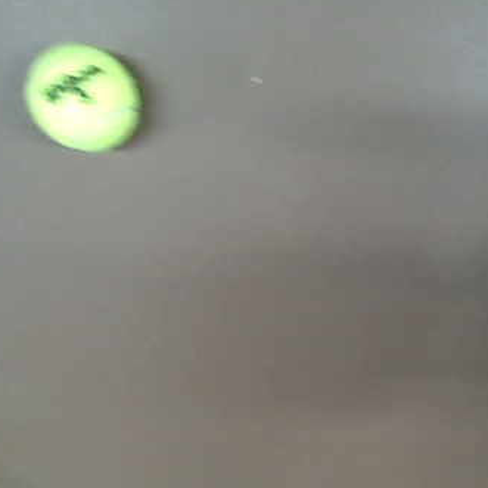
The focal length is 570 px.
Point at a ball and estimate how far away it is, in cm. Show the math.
Pixel: (81, 95)
Edges: (71, 146), (95, 47)
Size in pixels = √((95 - 71)² + (146 - 47)²) = 102 px
True size ≈ 6.7 cm
Depth = focal length × true size / size in pixels = 570 × 6.7 / 102 = 37.4 cm
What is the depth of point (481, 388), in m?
0.587
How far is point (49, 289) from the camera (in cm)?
48.1
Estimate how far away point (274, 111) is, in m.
0.448
